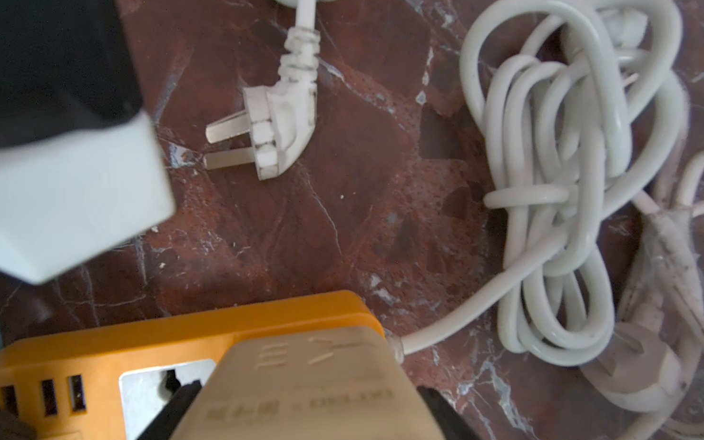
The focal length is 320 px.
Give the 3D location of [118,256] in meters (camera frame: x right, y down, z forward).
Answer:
(-0.104, 0.015, 0.130)

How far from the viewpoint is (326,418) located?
6.8 cm

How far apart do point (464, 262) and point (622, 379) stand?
0.085 metres

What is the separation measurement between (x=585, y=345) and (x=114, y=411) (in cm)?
19.5

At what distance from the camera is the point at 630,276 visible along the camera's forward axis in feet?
0.675

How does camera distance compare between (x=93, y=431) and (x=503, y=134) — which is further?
(x=503, y=134)

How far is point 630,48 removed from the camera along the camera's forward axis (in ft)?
0.515

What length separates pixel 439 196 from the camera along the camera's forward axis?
173 mm

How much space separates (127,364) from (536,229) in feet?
0.560

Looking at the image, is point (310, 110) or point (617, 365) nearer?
point (310, 110)

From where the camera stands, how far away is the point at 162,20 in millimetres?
133

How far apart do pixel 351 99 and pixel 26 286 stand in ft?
0.543

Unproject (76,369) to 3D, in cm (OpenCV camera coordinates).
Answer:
(-9.7, 4.9, 10.0)

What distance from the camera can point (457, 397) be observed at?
7.05 inches

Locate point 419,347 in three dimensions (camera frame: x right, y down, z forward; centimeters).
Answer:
(2.7, 5.0, 14.0)

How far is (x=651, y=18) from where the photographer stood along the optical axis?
147mm

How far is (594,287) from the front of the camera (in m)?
0.159

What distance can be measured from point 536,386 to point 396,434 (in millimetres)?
162

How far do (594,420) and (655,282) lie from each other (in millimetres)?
79

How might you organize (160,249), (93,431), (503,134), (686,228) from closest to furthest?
(93,431) < (160,249) < (503,134) < (686,228)

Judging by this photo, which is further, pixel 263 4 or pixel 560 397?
pixel 560 397

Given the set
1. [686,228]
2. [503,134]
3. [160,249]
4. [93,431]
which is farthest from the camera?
[686,228]

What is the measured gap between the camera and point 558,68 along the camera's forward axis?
0.153 metres
